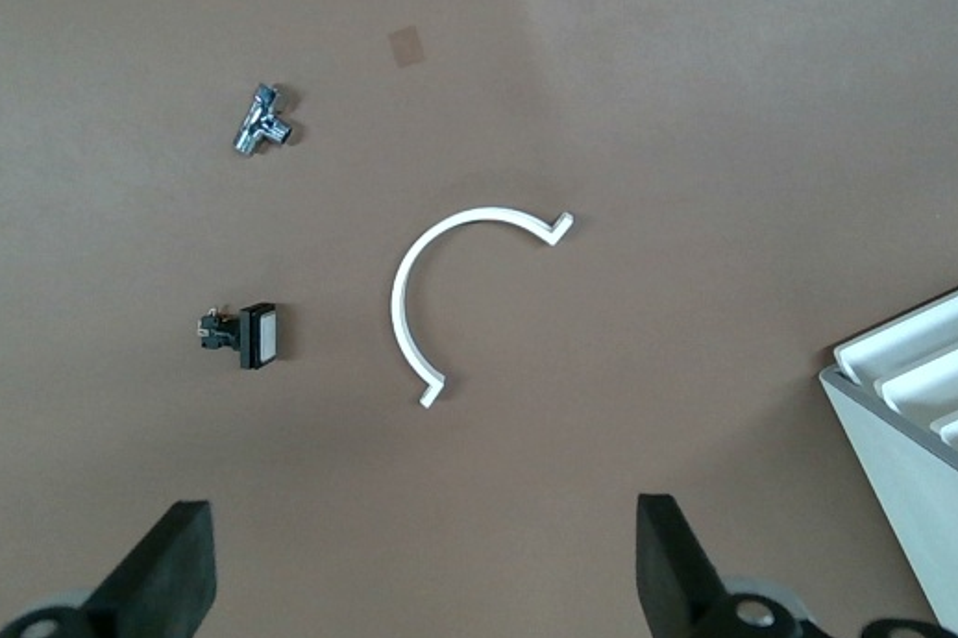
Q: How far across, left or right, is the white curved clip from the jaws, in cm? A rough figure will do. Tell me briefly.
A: Looks like 4 centimetres to the right.
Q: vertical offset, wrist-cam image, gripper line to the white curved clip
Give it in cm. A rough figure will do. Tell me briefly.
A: A correction of 5 centimetres up.
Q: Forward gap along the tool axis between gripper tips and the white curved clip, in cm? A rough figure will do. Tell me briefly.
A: 43 centimetres more.
